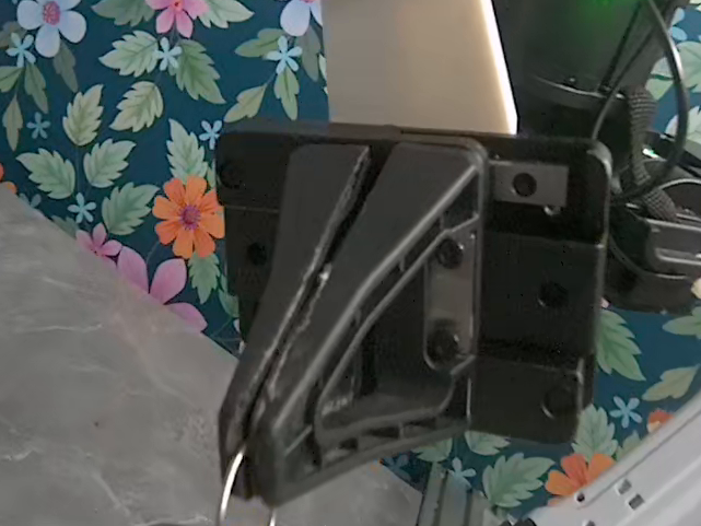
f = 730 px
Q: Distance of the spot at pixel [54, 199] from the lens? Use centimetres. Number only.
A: 84.5
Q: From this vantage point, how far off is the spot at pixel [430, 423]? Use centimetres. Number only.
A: 17.3
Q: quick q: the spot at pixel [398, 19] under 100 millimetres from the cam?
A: No.
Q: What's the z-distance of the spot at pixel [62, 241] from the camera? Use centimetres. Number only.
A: 75.7
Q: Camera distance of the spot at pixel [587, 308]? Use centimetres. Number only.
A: 18.2
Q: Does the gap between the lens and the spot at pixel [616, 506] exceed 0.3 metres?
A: Yes.
